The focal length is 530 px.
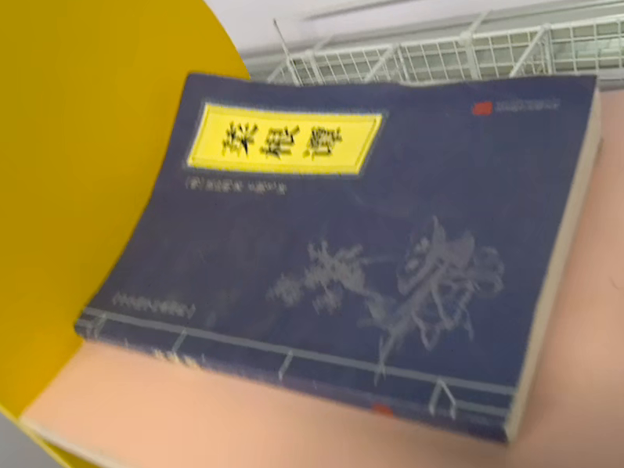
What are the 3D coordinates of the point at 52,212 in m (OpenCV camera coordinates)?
(-0.106, -0.007, 0.222)

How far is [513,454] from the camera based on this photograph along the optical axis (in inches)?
4.72

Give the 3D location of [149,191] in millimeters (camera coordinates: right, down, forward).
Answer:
(-78, -18, 260)

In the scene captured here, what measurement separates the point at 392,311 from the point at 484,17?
11.24 inches

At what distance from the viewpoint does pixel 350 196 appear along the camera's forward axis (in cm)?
19.9

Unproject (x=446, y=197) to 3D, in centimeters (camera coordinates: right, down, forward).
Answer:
(4.6, -1.1, 17.8)

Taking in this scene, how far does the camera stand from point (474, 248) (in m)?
0.159

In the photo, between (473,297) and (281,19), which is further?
(281,19)

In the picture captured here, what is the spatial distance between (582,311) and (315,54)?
0.368 metres

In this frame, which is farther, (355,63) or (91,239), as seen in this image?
(355,63)

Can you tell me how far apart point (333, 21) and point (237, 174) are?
0.902 ft

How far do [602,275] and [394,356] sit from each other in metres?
0.064

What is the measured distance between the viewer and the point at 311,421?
151 millimetres

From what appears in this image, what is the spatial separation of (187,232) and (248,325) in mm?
67

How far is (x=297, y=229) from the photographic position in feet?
0.661

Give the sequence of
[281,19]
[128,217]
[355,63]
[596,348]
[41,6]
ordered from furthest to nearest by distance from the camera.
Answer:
[281,19], [355,63], [128,217], [41,6], [596,348]

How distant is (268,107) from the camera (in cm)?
24.8

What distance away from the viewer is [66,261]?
226 mm

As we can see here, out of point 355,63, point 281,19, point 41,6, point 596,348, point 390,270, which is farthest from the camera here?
point 281,19

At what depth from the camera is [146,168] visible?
0.258 metres

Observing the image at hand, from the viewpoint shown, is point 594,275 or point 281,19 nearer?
point 594,275

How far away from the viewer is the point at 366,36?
44.6 cm

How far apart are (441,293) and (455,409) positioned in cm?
3.6
